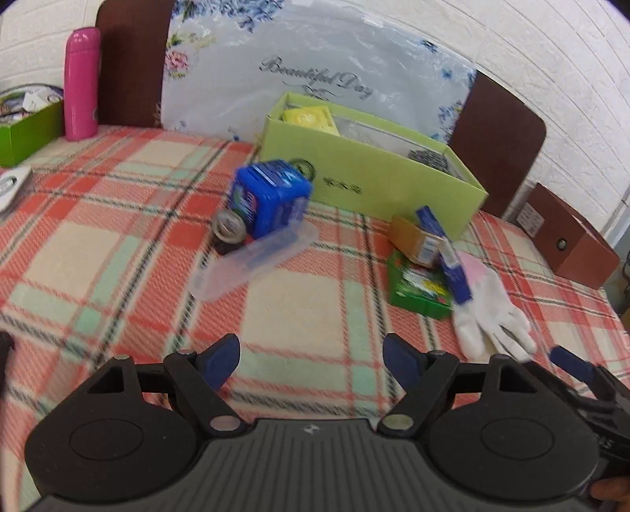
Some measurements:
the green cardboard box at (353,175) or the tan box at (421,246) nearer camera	The tan box
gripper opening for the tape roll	30 mm
